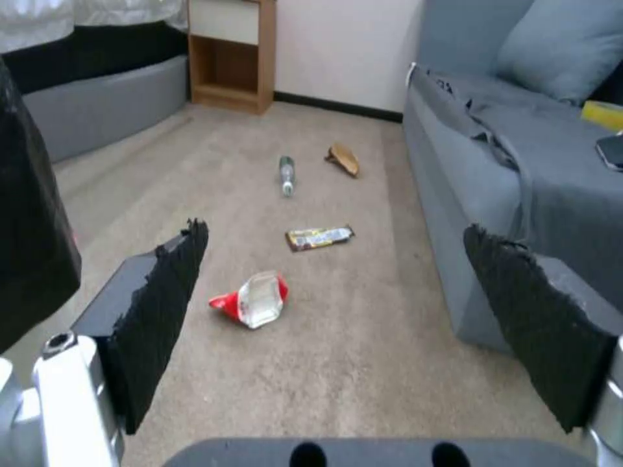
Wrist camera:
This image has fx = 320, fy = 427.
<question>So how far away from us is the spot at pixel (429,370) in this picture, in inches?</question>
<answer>24.3 inches</answer>
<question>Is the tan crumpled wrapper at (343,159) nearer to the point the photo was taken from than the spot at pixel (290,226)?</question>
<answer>No</answer>
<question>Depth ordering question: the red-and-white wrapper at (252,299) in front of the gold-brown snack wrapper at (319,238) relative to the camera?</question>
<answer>Yes</answer>
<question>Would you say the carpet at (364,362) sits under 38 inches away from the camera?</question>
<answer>Yes</answer>
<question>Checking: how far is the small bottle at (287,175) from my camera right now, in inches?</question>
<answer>43.4 inches</answer>
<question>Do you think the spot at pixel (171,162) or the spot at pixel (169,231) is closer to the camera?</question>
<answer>The spot at pixel (169,231)</answer>
